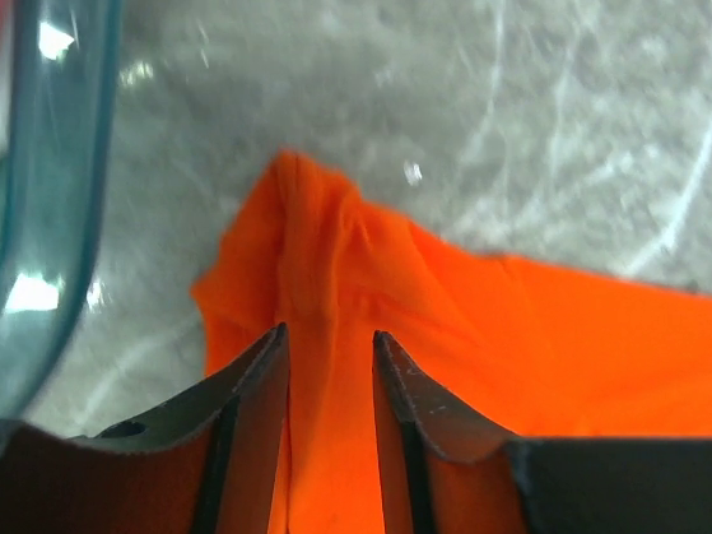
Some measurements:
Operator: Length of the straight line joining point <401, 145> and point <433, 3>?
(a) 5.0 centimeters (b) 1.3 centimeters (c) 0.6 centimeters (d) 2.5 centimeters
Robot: (a) 5.0 centimeters
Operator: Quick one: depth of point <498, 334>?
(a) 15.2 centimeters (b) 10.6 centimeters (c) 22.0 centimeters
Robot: (c) 22.0 centimeters
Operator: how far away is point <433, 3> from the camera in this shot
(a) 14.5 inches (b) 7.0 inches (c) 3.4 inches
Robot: (b) 7.0 inches
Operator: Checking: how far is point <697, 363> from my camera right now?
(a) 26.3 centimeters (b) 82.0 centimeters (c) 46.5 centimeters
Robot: (a) 26.3 centimeters
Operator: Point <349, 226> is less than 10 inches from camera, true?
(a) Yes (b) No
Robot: (a) Yes
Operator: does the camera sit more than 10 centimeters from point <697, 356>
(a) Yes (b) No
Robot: (a) Yes
